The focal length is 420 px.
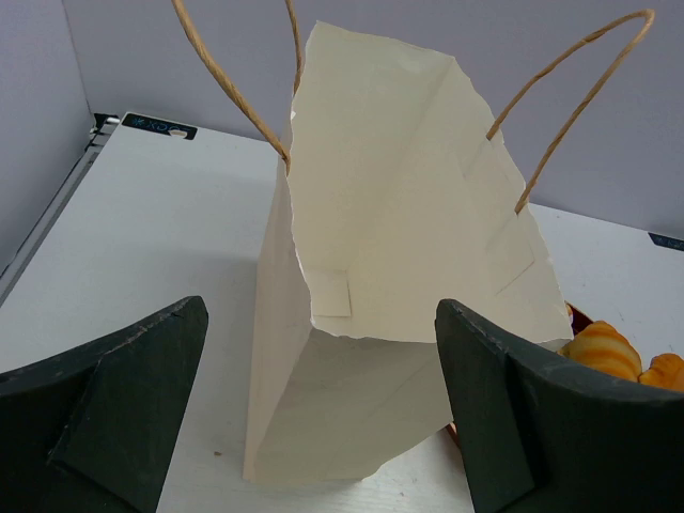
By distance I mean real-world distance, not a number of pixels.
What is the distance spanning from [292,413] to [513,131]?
2.007ft

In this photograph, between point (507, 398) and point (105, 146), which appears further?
point (105, 146)

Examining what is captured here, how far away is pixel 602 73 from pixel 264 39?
483 mm

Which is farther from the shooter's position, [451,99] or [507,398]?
[451,99]

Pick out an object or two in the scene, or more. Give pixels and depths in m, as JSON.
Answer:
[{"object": "paper bag", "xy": [406, 236], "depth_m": 0.403}]

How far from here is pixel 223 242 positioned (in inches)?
21.86

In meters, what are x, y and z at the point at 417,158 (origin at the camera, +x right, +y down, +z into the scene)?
(0.077, -0.094, 0.387)

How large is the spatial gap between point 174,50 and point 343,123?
366 mm

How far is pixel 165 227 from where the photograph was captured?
1.796 feet

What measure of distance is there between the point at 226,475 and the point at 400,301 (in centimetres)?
23.2

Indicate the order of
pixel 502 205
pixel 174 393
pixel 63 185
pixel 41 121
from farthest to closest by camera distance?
pixel 63 185
pixel 41 121
pixel 502 205
pixel 174 393

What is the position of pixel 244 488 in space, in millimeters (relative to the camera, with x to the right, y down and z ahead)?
(-83, 212, 387)

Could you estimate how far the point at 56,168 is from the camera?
58.1 cm

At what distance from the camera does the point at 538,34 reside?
0.559m

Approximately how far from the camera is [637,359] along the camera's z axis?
0.505 metres

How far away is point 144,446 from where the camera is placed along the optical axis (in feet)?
0.333

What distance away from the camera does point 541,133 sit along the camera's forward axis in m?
0.674

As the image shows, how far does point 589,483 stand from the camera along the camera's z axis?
64 mm
